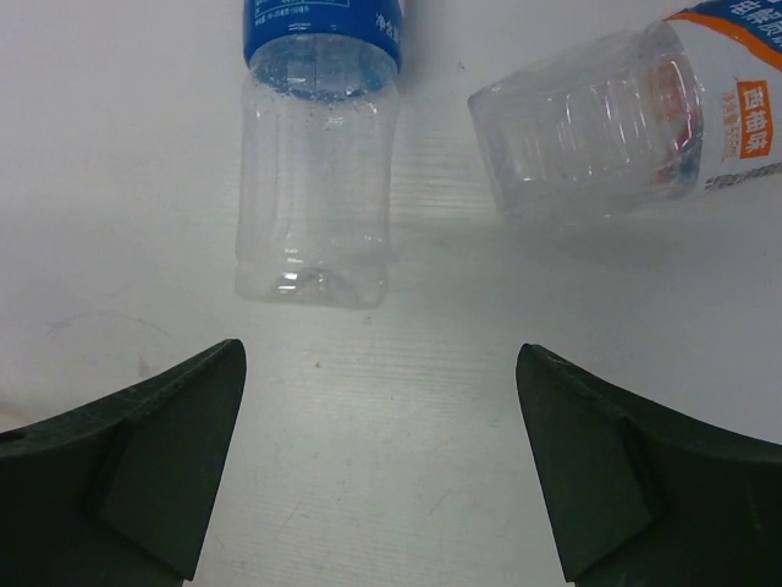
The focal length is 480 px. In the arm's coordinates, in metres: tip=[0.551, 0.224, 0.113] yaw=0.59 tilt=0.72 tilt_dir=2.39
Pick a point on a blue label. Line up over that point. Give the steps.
Blue label: at (373, 21)
Where the gripper would land: (419, 295)
Offset right in the picture ~ -0.013 m
Offset up in the picture ~ 0.115 m
Picture right, in the arm's axes = (cos(yaw), sin(yaw)) = (cos(0.59), sin(0.59)) = (0.831, 0.556)
Picture up, in the arm's axes = (-sin(yaw), cos(yaw)) = (-0.556, 0.831)
Move = offset right * picture right + offset up * picture up = -0.013 * (0.831, 0.556) + 0.115 * (-0.556, 0.831) = (-0.075, 0.088) m
Target = tip + move = (0.551, 0.224) + (-0.075, 0.088) = (0.476, 0.312) m
Length of the move = sqrt((-0.075)**2 + 0.088**2) = 0.116 m
Already lined up (within 0.02 m)? 0.116 >= 0.02, so no
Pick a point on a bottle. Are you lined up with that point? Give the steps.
Bottle: at (308, 253)
Where the gripper would land: (419, 295)
Offset right in the picture ~ -0.059 m
Offset up in the picture ~ 0.020 m
Picture right, in the arm's axes = (cos(yaw), sin(yaw)) = (cos(0.59), sin(0.59)) = (0.831, 0.556)
Picture up, in the arm's axes = (-sin(yaw), cos(yaw)) = (-0.556, 0.831)
Move = offset right * picture right + offset up * picture up = -0.059 * (0.831, 0.556) + 0.020 * (-0.556, 0.831) = (-0.060, -0.016) m
Target = tip + move = (0.551, 0.224) + (-0.060, -0.016) = (0.491, 0.208) m
Length of the move = sqrt((-0.060)**2 + (-0.016)**2) = 0.062 m
Lined up (within 0.02 m)? 0.062 >= 0.02, so no
